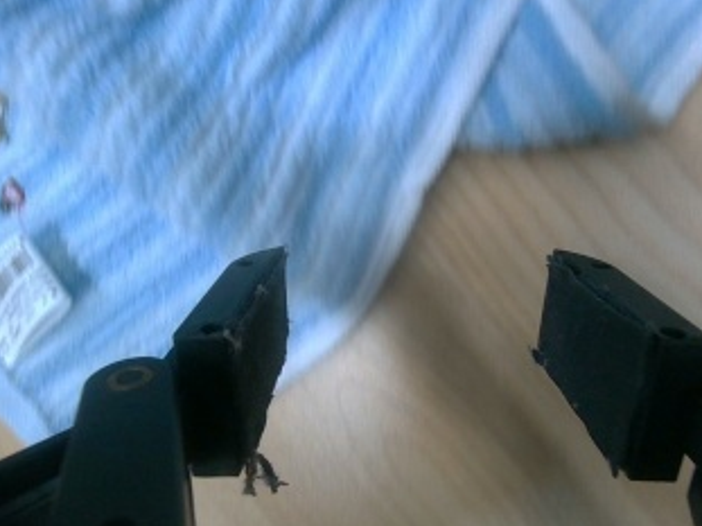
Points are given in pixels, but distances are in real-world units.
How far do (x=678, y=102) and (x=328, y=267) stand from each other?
107 mm

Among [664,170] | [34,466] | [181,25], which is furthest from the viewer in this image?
[181,25]

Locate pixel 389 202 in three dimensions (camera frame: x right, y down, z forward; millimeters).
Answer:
(11, -18, 144)

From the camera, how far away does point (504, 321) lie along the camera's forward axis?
5.52 inches

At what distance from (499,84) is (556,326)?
0.248 ft

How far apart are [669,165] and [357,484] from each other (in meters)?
0.13

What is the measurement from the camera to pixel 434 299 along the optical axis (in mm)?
143

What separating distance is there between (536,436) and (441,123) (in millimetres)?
95

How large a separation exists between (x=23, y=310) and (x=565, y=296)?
0.551ft

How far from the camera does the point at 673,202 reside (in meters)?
0.13

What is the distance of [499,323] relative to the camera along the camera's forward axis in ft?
0.46

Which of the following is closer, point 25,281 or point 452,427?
point 452,427

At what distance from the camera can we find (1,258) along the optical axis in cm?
16.7

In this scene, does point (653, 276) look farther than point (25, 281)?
No

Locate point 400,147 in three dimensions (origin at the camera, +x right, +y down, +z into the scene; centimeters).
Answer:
(1.5, -3.3, 14.3)

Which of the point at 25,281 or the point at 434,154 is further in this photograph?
the point at 25,281

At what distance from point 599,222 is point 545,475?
74mm

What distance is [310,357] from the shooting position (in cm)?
14.9

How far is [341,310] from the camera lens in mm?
147

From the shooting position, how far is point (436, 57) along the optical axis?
0.14 m

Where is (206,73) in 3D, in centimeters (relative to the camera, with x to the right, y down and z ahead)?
(-4.4, -5.8, 15.2)

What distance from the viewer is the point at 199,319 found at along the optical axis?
0.07 metres

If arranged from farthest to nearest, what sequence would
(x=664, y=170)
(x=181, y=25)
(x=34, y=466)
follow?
(x=181, y=25)
(x=664, y=170)
(x=34, y=466)
